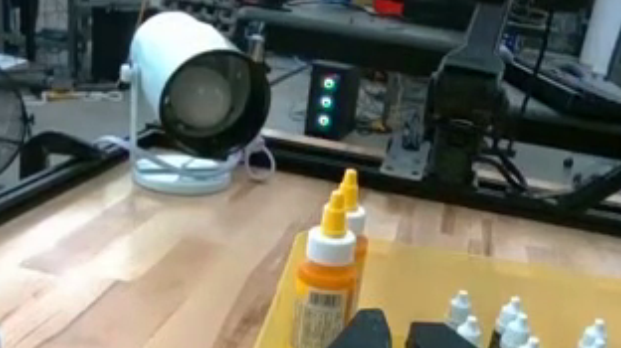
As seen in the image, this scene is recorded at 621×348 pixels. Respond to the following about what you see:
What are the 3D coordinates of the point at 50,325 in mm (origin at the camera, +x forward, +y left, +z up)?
(433, 174, -102)

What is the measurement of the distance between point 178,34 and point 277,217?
0.216 metres

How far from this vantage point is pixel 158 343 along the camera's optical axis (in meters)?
0.426

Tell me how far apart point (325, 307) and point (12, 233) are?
30.8cm

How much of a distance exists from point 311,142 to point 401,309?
0.363 m

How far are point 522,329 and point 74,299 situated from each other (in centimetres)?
31.0

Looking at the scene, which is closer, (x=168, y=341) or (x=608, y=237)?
(x=168, y=341)

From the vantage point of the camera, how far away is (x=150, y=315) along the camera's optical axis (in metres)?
0.456

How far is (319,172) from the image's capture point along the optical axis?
75.4 centimetres

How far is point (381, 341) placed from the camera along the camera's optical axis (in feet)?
0.291

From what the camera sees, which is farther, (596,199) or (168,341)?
(596,199)

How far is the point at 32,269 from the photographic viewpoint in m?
0.494

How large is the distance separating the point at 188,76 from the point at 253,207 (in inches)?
5.81

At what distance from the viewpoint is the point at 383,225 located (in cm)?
65.2

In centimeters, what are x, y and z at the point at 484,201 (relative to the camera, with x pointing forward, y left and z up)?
(72.6, -19.9, -3.2)

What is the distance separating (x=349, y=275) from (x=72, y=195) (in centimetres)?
35.5

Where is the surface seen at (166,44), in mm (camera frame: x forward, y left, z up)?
(662, 142, 127)

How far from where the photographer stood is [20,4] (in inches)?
142.27

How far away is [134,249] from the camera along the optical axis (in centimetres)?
54.1

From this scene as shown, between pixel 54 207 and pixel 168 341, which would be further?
pixel 54 207

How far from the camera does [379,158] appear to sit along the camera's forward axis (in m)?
0.782
